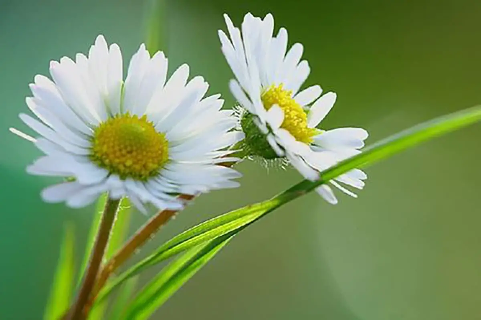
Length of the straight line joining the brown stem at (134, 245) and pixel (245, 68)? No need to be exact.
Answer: 0.02 m.
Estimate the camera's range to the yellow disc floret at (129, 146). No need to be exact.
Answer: 0.12 m.
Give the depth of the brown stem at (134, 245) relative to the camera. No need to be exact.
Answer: 0.12 m.
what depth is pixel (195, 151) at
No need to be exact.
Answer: 0.11 m.
